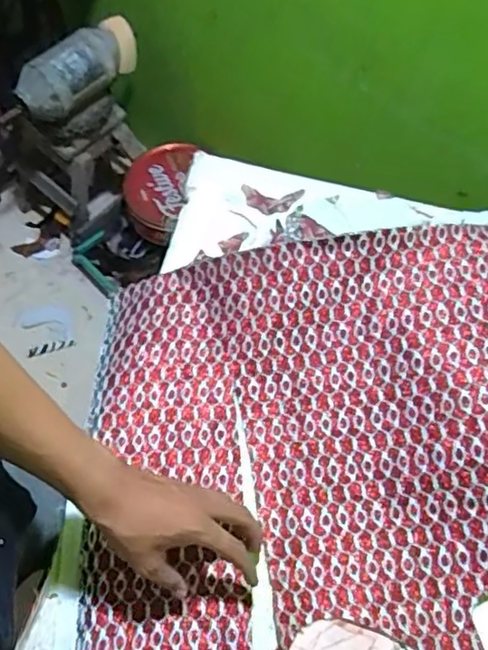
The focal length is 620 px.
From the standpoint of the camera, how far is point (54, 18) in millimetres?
1422

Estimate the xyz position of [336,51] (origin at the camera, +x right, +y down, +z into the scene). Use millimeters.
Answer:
(153, -472, 1089)

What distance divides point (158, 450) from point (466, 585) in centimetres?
31.5

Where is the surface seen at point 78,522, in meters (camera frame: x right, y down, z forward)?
(-0.161, 0.190, 0.582)

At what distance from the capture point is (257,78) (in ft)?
3.995

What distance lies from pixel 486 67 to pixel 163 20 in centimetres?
70.6

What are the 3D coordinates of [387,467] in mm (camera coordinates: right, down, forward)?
(138, 142, 631)

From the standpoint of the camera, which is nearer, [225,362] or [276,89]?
[225,362]

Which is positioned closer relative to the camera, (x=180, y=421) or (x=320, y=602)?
(x=320, y=602)

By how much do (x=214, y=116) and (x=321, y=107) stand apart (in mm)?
285

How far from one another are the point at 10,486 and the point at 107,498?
0.319 ft

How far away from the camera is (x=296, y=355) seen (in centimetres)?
67.5

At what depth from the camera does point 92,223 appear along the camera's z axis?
5.332 feet

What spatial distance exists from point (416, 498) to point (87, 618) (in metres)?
0.329

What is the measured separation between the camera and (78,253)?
1.599m

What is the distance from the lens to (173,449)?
63.6 cm

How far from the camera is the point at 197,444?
2.101 ft

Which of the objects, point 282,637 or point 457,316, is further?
point 457,316

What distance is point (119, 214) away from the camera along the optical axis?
5.308 feet

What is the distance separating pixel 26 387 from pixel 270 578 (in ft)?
0.991

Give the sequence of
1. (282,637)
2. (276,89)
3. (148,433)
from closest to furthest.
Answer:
(282,637) → (148,433) → (276,89)

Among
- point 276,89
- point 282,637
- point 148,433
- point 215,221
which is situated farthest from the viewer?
point 276,89

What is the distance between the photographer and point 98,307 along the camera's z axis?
1555 mm
